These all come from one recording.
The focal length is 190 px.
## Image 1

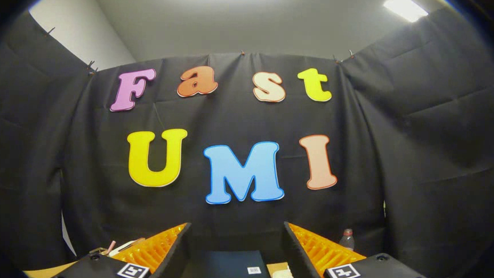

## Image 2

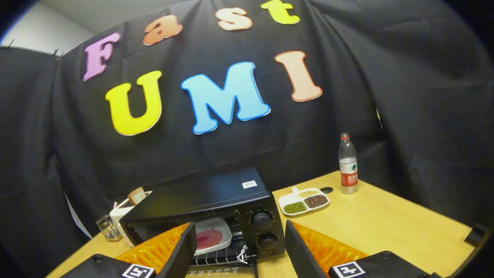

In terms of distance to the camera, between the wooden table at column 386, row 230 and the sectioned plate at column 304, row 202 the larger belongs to the sectioned plate.
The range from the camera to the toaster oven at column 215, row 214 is 0.31m.
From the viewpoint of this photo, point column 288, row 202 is 0.59m away.
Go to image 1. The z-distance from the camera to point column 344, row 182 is 0.85m.
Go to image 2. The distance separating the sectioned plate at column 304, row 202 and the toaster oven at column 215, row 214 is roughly 0.36m.
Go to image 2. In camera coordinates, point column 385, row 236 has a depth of 0.28m.
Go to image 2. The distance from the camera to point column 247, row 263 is 0.30m.
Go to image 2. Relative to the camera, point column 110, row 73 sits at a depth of 0.76m.
